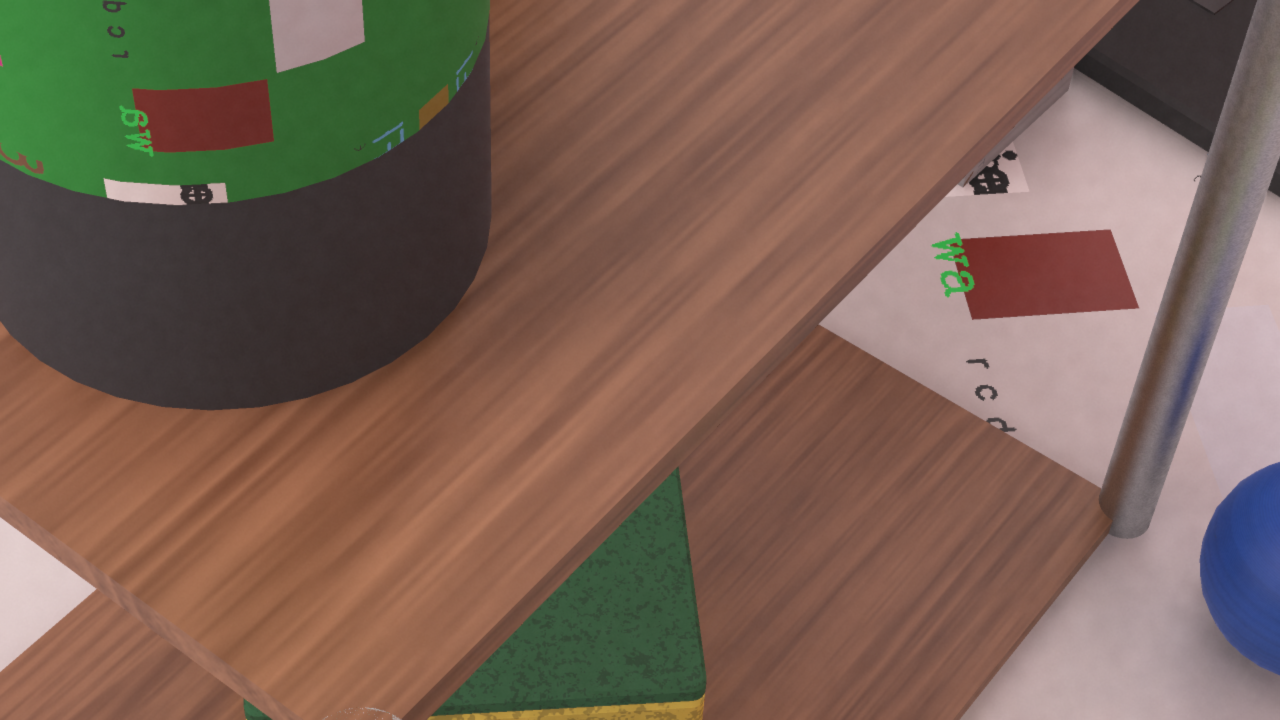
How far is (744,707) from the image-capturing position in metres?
0.565

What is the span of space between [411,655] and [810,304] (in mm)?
82

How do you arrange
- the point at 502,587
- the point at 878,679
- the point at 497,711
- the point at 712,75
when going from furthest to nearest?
the point at 878,679 → the point at 497,711 → the point at 712,75 → the point at 502,587

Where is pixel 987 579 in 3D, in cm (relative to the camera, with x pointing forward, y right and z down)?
(59.4, 9.1, 5.8)

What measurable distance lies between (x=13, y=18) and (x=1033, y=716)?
1.245 ft

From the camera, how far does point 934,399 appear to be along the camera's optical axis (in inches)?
24.95

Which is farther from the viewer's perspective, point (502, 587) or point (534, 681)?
point (534, 681)

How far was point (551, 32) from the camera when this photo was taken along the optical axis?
364 mm

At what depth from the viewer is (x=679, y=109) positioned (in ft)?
1.161

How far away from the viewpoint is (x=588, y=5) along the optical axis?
0.369 meters

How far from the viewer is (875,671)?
22.58 inches

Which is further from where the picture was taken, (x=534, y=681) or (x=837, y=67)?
(x=534, y=681)

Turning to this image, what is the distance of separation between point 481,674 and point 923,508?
13.9cm

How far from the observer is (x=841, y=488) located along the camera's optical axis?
2.007 ft

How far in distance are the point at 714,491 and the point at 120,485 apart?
0.321m

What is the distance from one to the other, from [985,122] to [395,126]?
110 millimetres

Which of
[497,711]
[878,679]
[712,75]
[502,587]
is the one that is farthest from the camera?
[878,679]

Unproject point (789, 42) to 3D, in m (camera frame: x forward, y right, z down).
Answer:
(0.365, 0.024, -0.051)

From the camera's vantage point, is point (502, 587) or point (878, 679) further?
point (878, 679)

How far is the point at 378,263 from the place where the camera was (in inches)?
11.85

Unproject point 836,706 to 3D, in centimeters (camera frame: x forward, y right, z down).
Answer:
(56.6, 4.9, 8.7)

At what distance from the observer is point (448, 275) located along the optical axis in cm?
31.7

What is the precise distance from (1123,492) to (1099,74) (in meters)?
0.182
